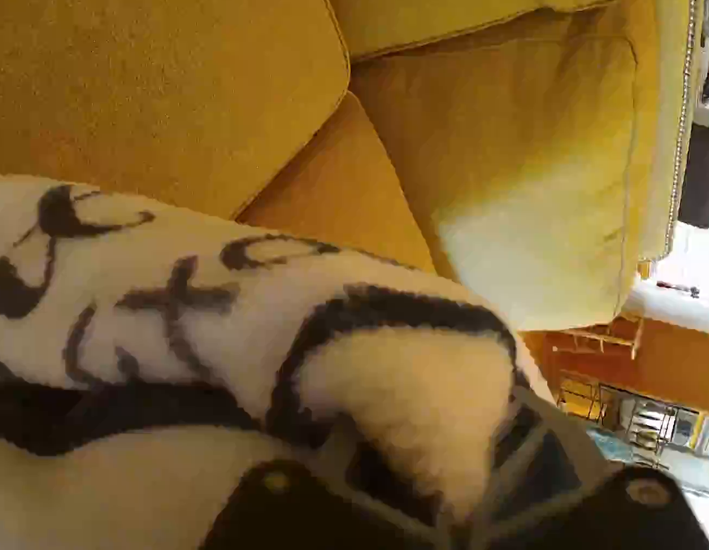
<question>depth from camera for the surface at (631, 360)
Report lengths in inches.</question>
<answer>137.0</answer>
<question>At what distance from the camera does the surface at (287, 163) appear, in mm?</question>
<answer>511</answer>
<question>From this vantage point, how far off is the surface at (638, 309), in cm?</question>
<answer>358.3</answer>
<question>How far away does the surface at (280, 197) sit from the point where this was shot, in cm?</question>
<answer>50.8</answer>
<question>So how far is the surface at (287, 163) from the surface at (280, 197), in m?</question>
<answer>0.034</answer>
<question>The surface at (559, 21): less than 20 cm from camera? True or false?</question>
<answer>false</answer>
